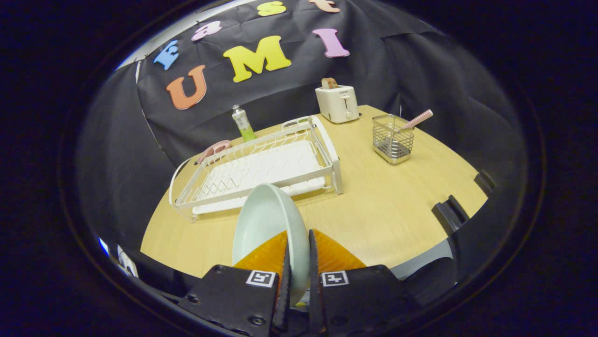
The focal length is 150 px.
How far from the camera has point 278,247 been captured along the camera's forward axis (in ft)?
0.35

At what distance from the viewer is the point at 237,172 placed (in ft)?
1.46

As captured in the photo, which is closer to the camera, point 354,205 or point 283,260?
point 283,260

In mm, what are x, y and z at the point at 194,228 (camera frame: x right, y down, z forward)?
(-289, 170, 290)

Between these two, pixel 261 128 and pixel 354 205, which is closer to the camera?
pixel 354 205

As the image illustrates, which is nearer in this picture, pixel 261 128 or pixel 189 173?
pixel 189 173

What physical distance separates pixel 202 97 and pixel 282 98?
1.694ft

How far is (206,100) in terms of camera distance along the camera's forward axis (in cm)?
67.2

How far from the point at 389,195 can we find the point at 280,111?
779mm

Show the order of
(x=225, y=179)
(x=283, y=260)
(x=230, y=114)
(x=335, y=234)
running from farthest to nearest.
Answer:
1. (x=230, y=114)
2. (x=225, y=179)
3. (x=335, y=234)
4. (x=283, y=260)

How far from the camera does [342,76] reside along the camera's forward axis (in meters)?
0.70

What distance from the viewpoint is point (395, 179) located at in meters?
0.28

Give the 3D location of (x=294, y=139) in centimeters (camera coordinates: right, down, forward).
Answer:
(-3.4, -13.6, 53.8)

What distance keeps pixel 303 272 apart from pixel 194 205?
0.31 m

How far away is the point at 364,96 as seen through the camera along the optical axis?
0.78 metres

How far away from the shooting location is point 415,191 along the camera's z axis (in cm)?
23.7

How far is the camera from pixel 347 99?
0.49 metres

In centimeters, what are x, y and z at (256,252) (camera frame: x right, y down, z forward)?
(-3.6, 7.0, 9.5)

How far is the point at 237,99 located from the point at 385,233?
3.105 ft

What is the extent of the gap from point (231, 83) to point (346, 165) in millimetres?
826

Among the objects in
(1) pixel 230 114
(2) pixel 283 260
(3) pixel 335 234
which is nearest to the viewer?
(2) pixel 283 260

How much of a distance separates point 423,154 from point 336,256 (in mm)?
392

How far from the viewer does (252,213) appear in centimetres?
24.0
